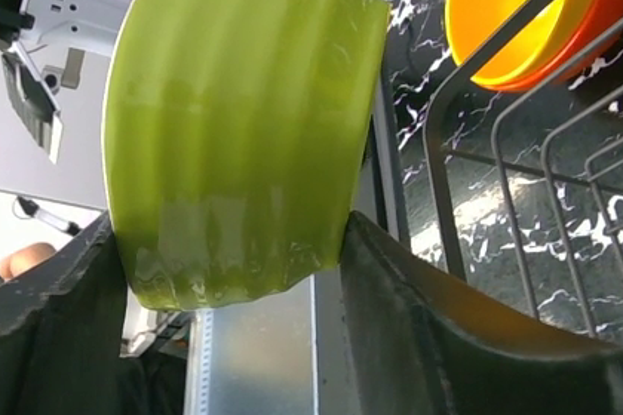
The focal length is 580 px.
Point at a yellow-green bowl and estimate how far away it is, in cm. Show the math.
Pixel: (246, 64)
Endpoints: (106, 88), (366, 138)
Span in pixels = √((366 - 106)² + (138 - 88)²) = 265 px
Real span ≈ 5.3 cm
Depth = focal length · real span / span in pixels = 580 · 5.3 / 265 = 11.6 cm
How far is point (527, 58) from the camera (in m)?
0.33
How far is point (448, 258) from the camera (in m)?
0.26
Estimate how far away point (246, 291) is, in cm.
13.3
